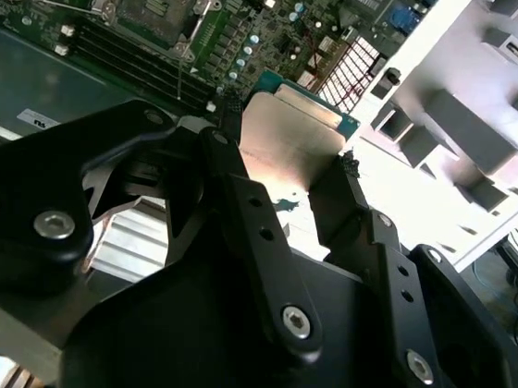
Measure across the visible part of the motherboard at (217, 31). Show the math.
Real span: about 31.1 cm
Edge pixels: (11, 31), (340, 31)
Span in pixels = 340 - 11 = 329 px
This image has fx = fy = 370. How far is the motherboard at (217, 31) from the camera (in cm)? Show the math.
Depth = focal length * real span / span in pixels = 370 * 31.1 / 329 = 35.0 cm
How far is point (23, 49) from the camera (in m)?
0.34
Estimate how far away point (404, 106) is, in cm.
40.6
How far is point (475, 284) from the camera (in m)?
1.85
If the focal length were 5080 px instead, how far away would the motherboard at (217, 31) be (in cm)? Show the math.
Depth = focal length * real span / span in pixels = 5080 * 31.1 / 329 = 480.2 cm
